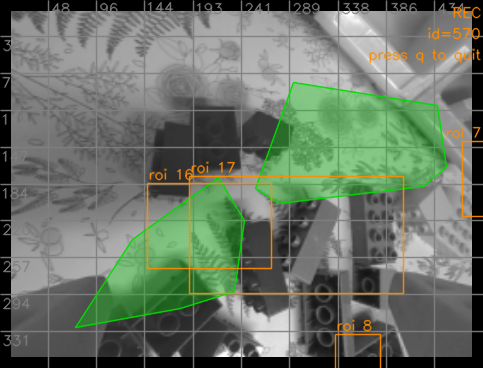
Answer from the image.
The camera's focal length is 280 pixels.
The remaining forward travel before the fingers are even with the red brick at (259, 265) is 7.7 centimetres.
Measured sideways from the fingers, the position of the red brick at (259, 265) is 0.9 centimetres right.
